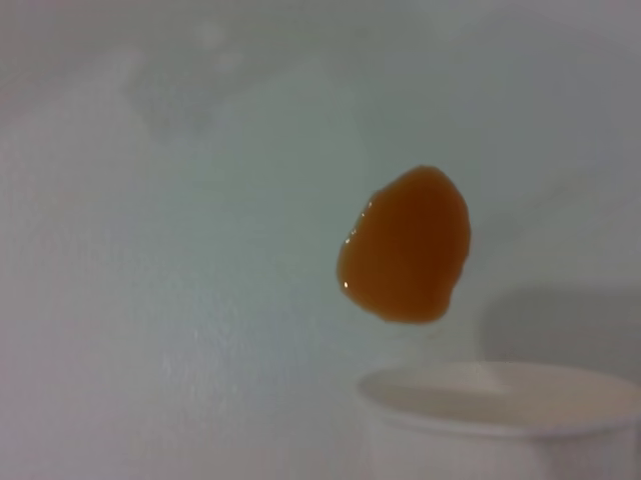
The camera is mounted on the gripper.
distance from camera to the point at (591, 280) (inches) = 8.4
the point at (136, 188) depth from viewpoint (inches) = 8.5
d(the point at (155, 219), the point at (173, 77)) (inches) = 2.1
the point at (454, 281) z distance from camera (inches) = 8.4
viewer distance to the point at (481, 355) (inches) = 8.3
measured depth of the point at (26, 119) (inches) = 8.6
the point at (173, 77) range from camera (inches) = 8.7
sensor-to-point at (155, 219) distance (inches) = 8.4
